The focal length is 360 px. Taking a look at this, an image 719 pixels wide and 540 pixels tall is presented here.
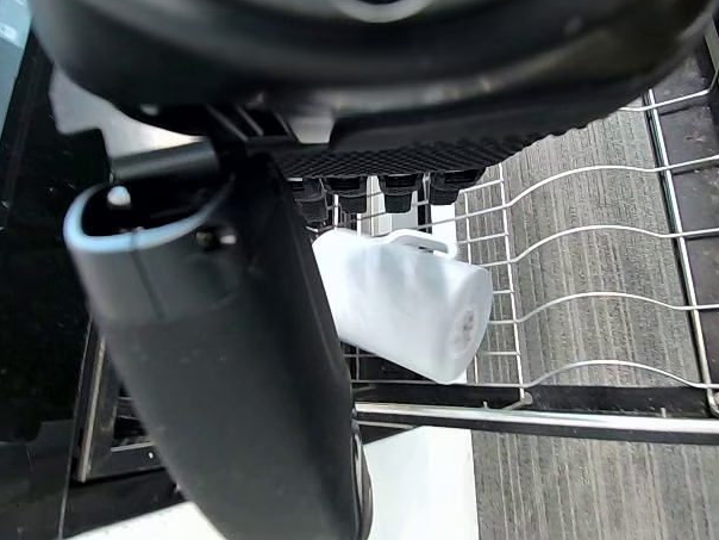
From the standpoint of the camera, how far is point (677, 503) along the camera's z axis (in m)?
0.477

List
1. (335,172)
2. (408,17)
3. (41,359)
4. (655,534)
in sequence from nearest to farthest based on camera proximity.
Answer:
(408,17) < (335,172) < (41,359) < (655,534)

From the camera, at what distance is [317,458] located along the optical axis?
63 millimetres

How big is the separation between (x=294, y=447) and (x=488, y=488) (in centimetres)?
70.4

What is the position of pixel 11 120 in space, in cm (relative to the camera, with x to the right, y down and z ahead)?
(-16.1, -6.9, 16.7)

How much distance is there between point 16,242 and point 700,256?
1.174 feet

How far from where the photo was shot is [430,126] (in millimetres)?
58

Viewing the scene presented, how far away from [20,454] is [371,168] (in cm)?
19.8

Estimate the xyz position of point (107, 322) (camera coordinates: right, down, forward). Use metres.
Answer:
(-0.032, 0.007, 0.046)

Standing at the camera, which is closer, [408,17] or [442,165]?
[408,17]

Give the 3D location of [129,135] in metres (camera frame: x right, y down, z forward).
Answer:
(-0.031, -0.018, 0.049)

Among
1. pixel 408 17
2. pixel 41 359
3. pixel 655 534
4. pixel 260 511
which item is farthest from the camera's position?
pixel 655 534

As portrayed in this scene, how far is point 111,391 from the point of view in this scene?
0.190 meters

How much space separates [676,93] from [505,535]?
2.212 ft

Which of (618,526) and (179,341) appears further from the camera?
(618,526)

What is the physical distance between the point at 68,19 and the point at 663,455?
725mm

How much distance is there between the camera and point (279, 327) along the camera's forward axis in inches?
2.12

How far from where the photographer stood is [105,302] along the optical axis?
0.148ft

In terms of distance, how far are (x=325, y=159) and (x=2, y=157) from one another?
178 millimetres

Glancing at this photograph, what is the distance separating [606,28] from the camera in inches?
1.64

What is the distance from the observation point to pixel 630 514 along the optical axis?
503mm

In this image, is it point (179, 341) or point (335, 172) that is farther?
point (335, 172)

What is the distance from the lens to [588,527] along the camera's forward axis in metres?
0.527
